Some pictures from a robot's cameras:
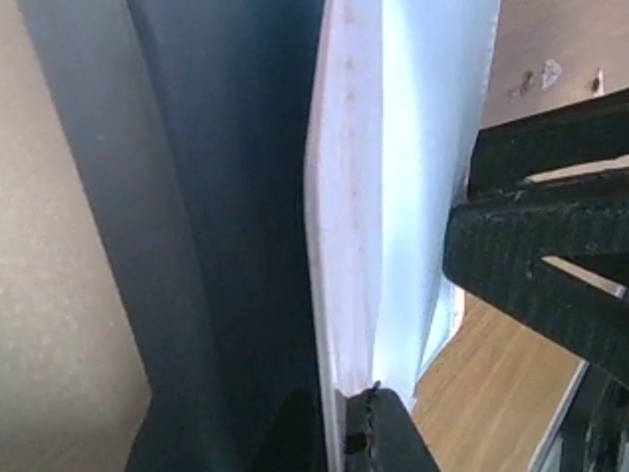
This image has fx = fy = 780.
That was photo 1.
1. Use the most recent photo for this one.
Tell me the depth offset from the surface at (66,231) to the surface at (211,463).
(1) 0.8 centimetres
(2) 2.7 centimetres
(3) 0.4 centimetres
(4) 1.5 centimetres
2
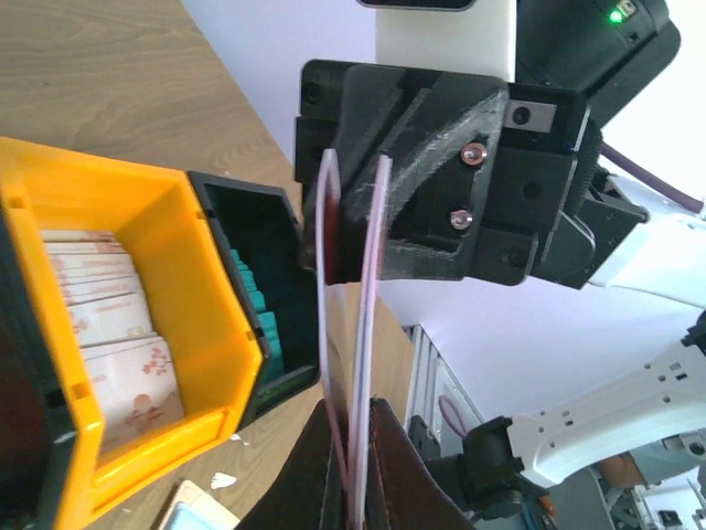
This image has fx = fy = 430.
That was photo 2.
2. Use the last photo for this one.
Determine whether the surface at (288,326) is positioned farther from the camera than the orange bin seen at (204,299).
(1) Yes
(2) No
1
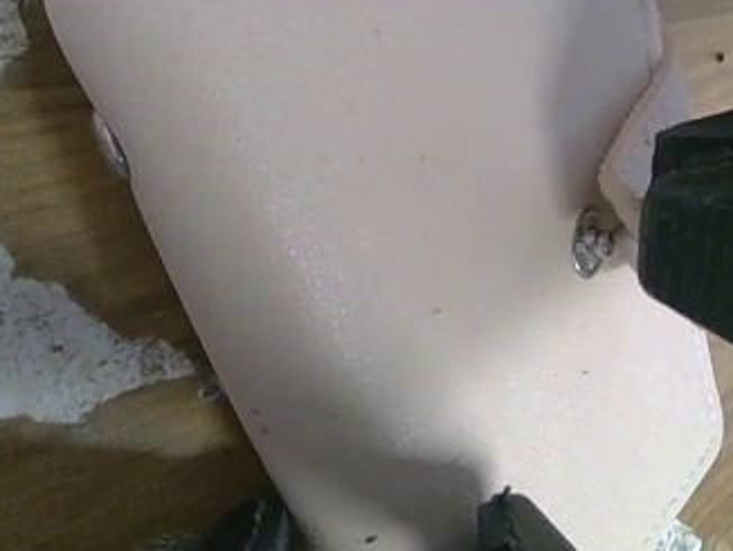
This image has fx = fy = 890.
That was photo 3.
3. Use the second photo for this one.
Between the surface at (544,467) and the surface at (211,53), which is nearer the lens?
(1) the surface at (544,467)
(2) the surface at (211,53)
1
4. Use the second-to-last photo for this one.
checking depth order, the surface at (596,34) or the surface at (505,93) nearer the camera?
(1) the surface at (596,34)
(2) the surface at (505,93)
2
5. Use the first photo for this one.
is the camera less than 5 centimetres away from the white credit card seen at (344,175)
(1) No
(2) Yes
1
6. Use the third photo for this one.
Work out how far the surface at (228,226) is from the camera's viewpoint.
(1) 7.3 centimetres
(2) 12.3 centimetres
1
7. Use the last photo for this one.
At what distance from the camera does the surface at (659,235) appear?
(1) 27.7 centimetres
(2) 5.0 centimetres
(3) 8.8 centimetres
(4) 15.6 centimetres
3
